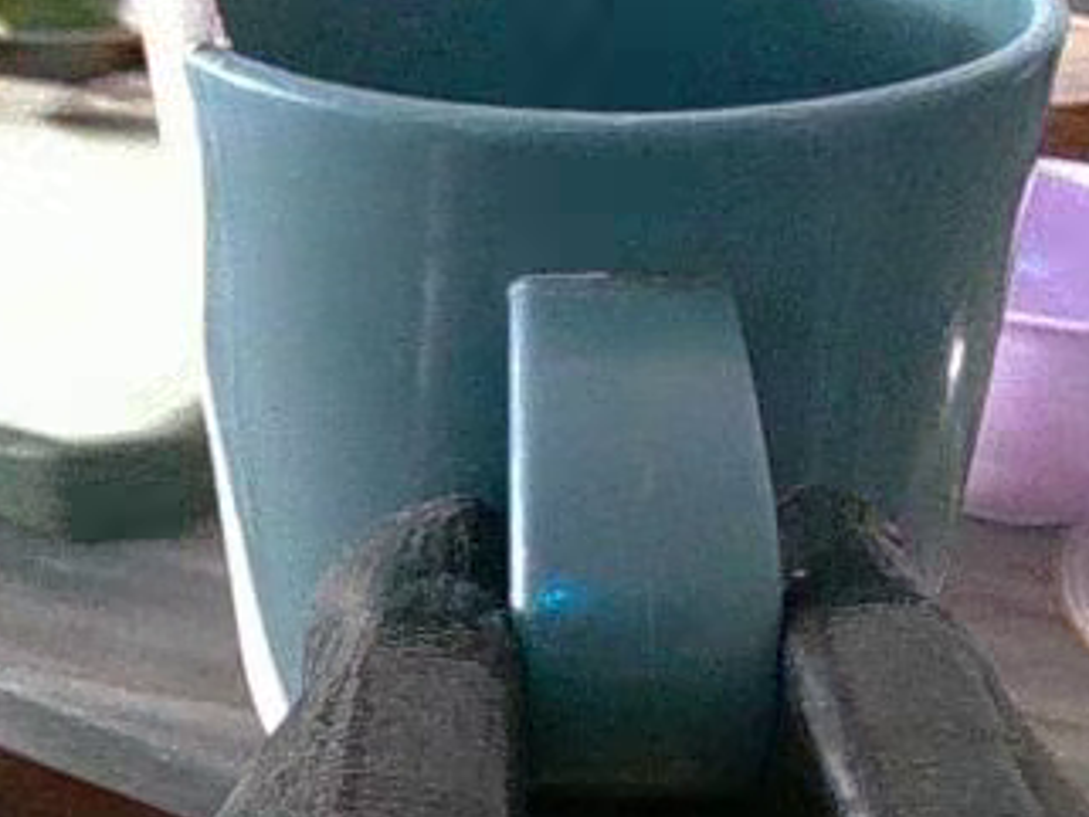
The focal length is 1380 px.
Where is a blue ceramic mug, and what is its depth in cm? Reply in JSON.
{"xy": [608, 205], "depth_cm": 8.8}
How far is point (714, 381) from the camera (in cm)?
8.3
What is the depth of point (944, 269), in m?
0.103
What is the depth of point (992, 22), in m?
0.130
